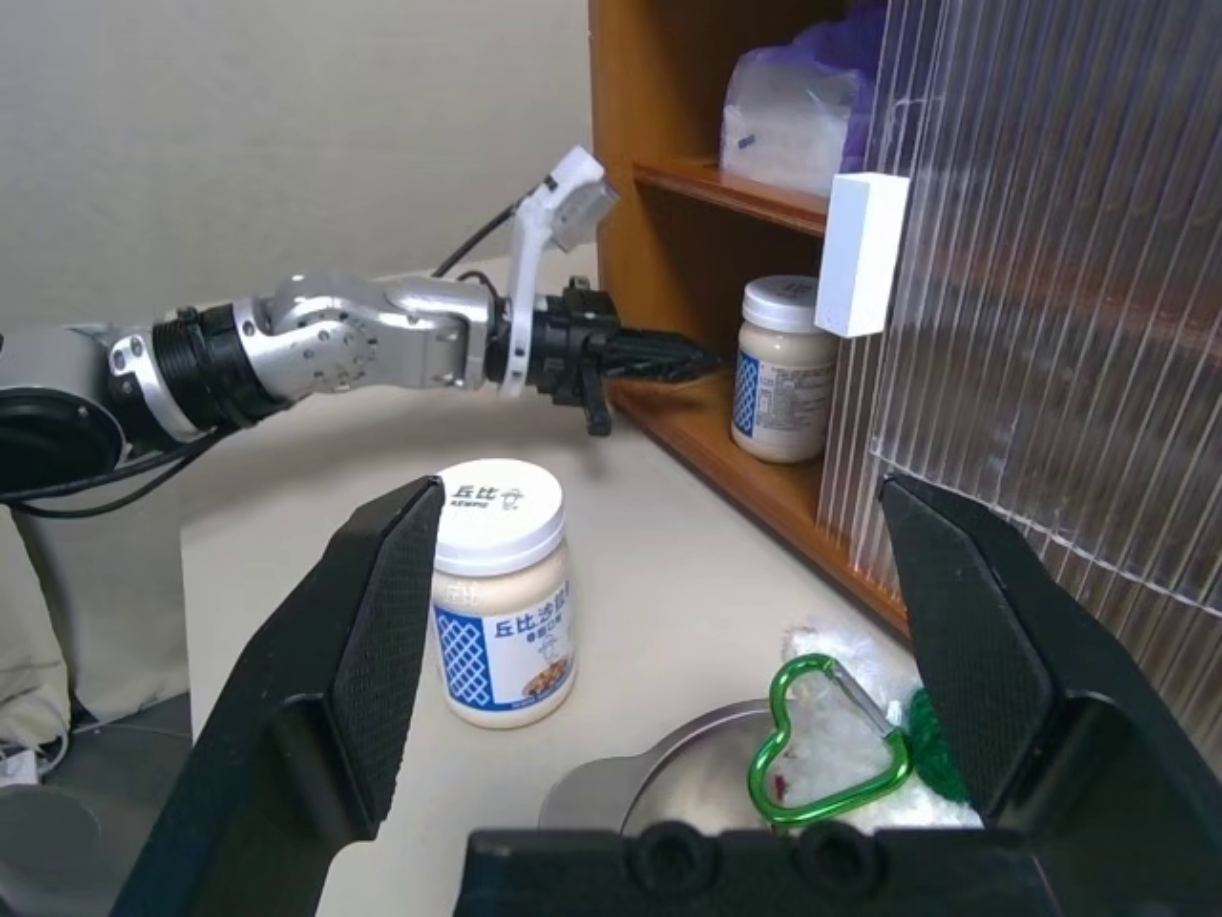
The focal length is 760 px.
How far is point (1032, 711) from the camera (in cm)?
7.0
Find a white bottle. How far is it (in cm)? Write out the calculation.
Location: (787, 358)
Endpoints: (777, 462), (794, 275)
Apparent size = √((794 − 777)² + (462 − 275)²) = 188 px
Actual size ≈ 9.6 cm
Depth = focal length × actual size / apparent size = 760 × 9.6 / 188 = 38.8 cm
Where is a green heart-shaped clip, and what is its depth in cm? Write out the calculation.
Location: (888, 782)
Endpoints: (785, 665), (846, 811)
Apparent size = √((846 − 785)² + (811 − 665)²) = 158 px
Actual size ≈ 4.1 cm
Depth = focal length × actual size / apparent size = 760 × 4.1 / 158 = 19.7 cm
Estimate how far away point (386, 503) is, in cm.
9.6
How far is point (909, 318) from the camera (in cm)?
27.6
